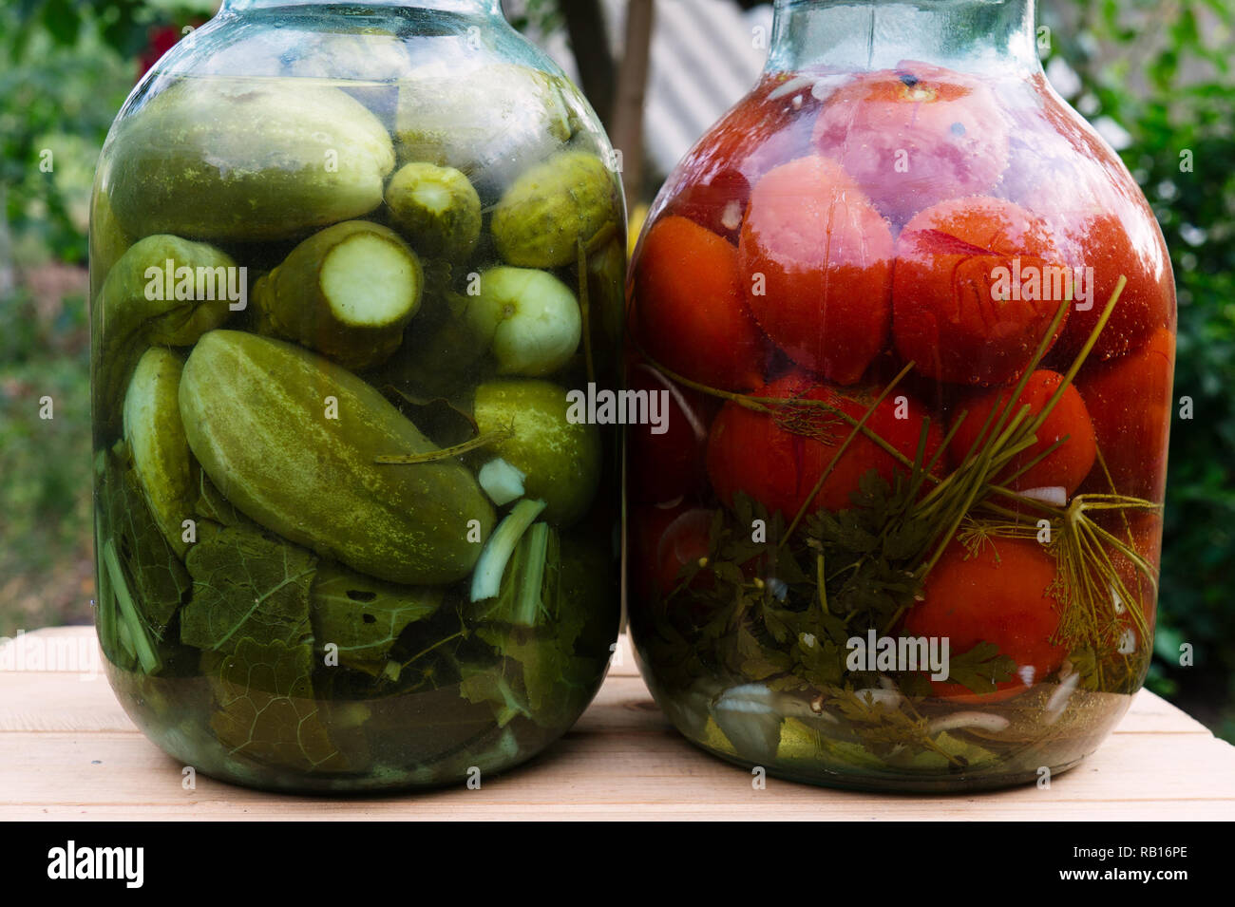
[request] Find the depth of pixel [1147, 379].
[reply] Roughly 0.588 meters
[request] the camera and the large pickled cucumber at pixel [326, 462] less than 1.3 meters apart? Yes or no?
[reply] Yes
